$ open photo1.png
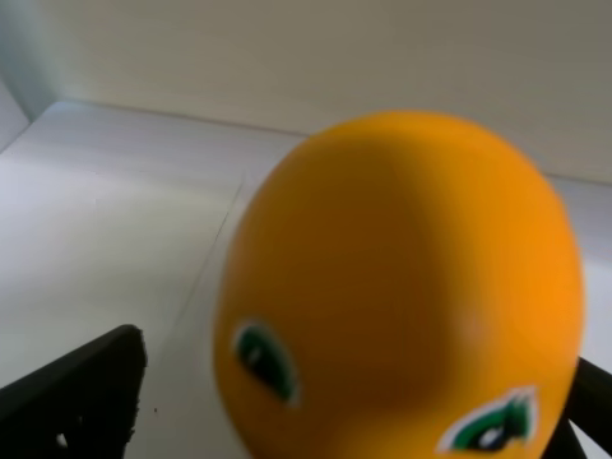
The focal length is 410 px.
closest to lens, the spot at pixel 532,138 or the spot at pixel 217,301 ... the spot at pixel 217,301
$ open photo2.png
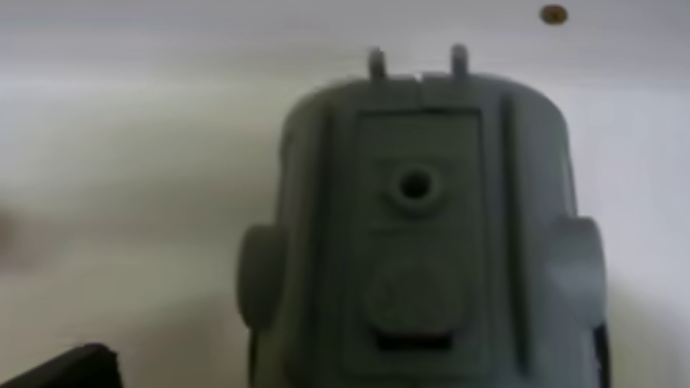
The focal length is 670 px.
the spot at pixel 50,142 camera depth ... 0.18 m
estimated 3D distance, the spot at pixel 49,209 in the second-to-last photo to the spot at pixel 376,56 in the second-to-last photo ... 0.20 m
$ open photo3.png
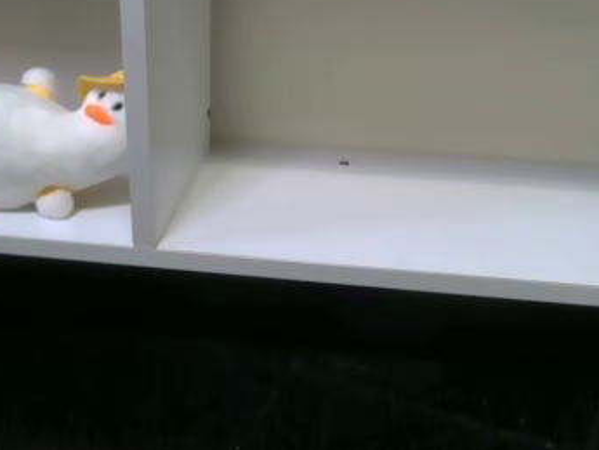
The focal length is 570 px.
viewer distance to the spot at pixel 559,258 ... 0.34 m
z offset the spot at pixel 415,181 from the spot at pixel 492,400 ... 0.08 m
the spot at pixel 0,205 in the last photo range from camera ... 0.34 m
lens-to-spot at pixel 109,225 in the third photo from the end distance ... 0.22 m
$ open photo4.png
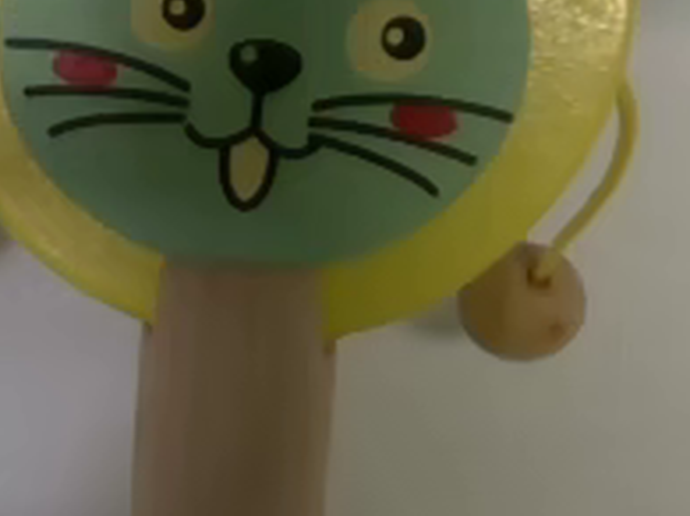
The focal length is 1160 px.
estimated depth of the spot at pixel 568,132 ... 0.09 m
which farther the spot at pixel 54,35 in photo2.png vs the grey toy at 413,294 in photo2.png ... the spot at pixel 54,35 in photo2.png
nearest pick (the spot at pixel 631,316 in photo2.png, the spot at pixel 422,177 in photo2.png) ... the spot at pixel 422,177 in photo2.png
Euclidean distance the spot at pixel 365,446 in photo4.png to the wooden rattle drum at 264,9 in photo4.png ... 0.06 m
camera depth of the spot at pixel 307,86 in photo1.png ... 0.24 m
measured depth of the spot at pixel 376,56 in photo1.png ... 0.21 m
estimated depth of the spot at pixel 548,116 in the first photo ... 0.21 m
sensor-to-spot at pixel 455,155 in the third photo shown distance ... 0.50 m
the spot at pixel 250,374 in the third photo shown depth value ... 0.36 m
